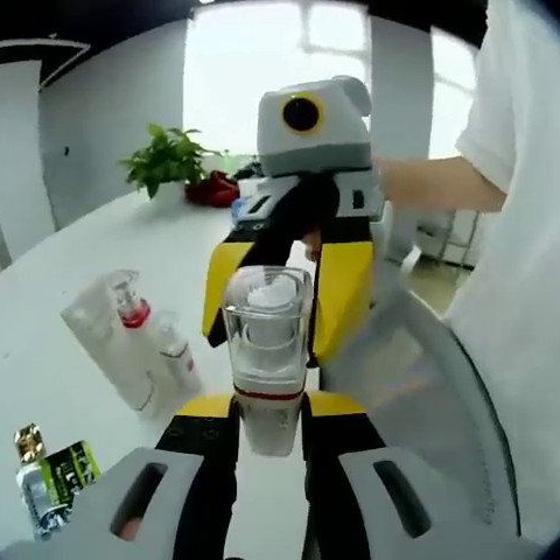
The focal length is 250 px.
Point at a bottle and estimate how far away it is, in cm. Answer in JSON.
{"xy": [267, 351], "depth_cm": 7.8}
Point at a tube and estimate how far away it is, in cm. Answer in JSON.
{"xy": [104, 351], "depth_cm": 18.3}
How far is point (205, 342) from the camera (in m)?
0.376
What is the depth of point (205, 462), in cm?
6.0
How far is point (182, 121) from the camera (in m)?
1.885
